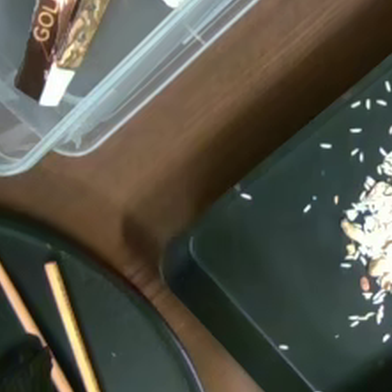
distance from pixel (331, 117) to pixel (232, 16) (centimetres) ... 9.0
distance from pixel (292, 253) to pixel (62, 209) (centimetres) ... 15.7
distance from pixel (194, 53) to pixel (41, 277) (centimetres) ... 18.5
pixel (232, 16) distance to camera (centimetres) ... 36.2
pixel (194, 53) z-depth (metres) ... 0.370
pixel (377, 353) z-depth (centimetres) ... 38.6
